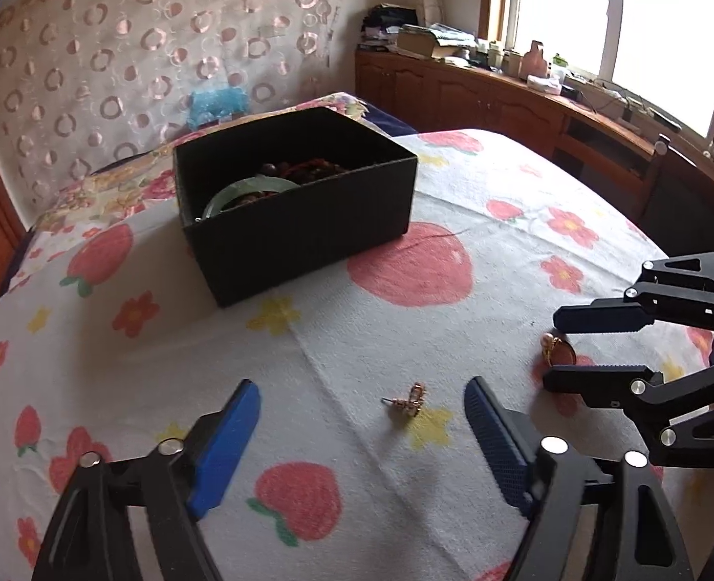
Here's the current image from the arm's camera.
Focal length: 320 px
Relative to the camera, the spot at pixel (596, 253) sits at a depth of 20 cm.
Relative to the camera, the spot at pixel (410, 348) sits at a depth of 15 cm.
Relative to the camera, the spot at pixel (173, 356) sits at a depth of 14 cm.
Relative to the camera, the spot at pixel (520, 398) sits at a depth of 13 cm.
